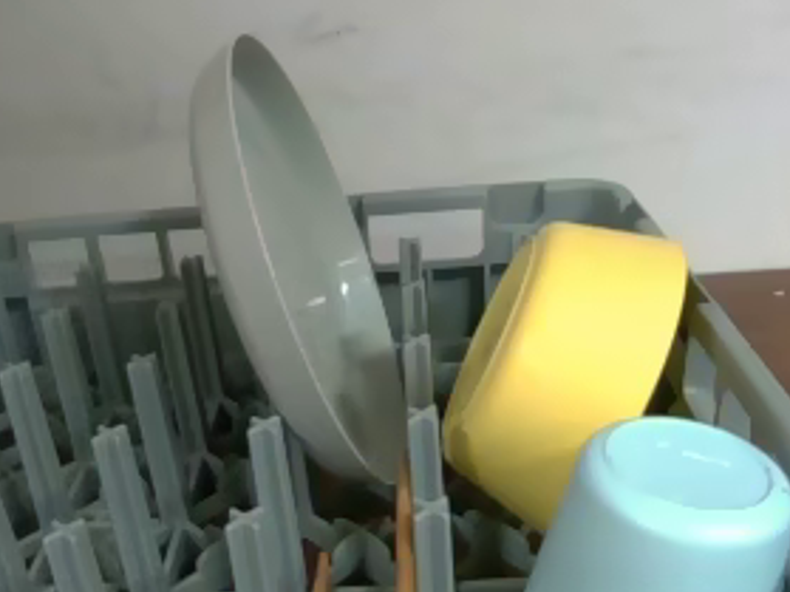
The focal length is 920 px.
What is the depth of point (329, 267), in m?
0.435
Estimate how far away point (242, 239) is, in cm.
28.0
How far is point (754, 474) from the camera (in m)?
0.237
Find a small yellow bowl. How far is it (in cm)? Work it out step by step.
Location: (570, 346)
Edges: (495, 498), (628, 232)
Size in the image = sqrt((628 - 495)**2 + (498 - 232)**2) = 297 px
Physical size ~ 10.2 cm
Depth = focal length * physical size / size in the image = 920 * 10.2 / 297 = 31.6 cm
